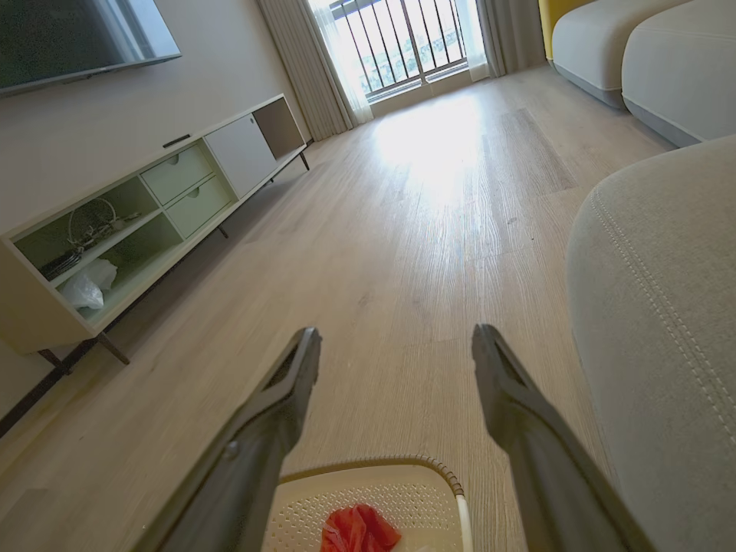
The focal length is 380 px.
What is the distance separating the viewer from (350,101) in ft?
10.894

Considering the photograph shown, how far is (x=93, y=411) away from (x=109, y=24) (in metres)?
1.676

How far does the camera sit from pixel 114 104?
5.786 ft

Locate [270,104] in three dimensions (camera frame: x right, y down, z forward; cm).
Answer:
(-57.8, -101.6, 228.5)

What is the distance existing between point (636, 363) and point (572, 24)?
2080mm

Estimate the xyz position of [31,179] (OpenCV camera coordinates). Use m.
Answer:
(-1.215, -0.351, 1.410)

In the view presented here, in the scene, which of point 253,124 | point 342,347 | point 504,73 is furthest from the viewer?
point 504,73

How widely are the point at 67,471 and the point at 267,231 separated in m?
1.190

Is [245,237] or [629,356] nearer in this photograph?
[629,356]

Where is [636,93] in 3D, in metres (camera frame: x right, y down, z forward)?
(0.887, -0.605, 1.181)

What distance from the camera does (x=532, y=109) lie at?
1.921m

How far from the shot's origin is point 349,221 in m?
1.588

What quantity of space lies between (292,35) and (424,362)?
3.281 meters

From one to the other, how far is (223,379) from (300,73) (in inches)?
119.55

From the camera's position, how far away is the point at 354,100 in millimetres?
3352

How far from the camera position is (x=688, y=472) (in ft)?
0.706

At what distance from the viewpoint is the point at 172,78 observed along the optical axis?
2119 millimetres

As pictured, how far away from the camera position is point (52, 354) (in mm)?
1421

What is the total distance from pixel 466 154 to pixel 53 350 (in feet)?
6.006

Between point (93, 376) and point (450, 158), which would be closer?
point (93, 376)

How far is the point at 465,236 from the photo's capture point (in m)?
1.125

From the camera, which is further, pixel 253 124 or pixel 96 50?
pixel 253 124

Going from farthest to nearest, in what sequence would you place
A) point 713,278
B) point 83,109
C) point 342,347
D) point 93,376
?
point 83,109 → point 93,376 → point 342,347 → point 713,278
